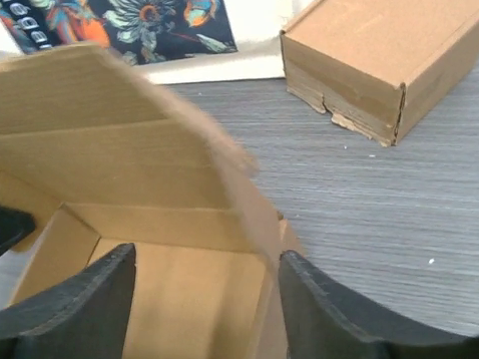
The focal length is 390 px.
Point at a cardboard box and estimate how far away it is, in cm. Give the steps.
Position in the image: (386, 42)
Edge pixels: (306, 9), (459, 80)
Apparent size = √((459 - 306)² + (80 - 9)²) = 169 px
Real size ≈ 12.9 cm
Depth = focal length · real size / apparent size = 390 · 12.9 / 169 = 29.8 cm
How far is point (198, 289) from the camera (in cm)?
26.9
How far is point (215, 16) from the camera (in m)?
0.33
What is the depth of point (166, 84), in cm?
40.5
